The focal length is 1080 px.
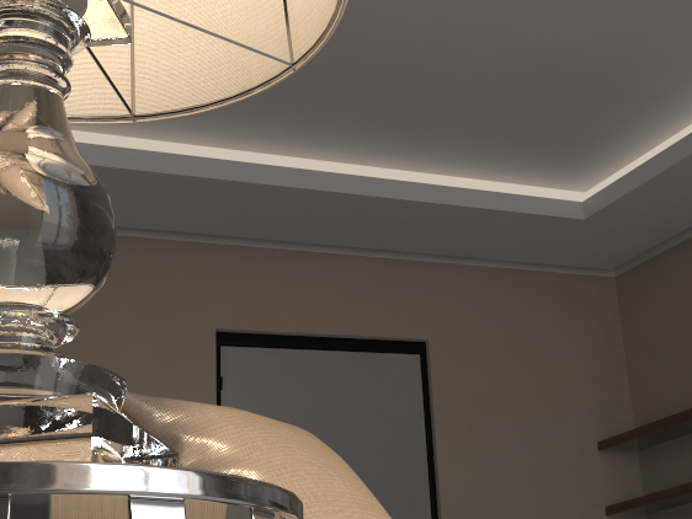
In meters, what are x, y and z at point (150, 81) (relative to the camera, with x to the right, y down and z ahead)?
(-0.18, -0.17, 1.08)

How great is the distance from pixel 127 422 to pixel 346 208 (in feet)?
13.5

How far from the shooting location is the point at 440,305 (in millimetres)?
5303

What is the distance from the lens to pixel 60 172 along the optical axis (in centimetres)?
75

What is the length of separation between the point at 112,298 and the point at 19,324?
13.8 ft

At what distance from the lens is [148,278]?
494 centimetres

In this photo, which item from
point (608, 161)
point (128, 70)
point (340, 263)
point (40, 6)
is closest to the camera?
point (40, 6)

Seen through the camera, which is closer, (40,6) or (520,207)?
(40,6)

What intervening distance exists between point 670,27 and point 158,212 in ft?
7.36

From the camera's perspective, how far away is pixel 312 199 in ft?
15.4

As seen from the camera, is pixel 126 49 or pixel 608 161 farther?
pixel 608 161

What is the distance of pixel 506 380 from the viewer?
17.2 ft

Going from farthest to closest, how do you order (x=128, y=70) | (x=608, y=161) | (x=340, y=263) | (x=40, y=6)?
(x=340, y=263) → (x=608, y=161) → (x=128, y=70) → (x=40, y=6)

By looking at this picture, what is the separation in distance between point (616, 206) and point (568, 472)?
1.34 meters

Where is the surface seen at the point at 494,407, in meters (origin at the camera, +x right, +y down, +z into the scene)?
(0.71, 0.72, 5.18)

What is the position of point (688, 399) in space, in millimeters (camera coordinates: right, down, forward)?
(1647, 671, 5035)

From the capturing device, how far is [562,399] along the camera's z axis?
5298 mm

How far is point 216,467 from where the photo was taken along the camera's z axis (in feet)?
5.52

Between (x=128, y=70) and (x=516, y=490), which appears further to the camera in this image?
(x=516, y=490)

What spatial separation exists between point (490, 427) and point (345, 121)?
166cm

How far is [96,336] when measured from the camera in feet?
15.7

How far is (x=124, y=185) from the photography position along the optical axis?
14.9 ft

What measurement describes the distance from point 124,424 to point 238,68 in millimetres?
455
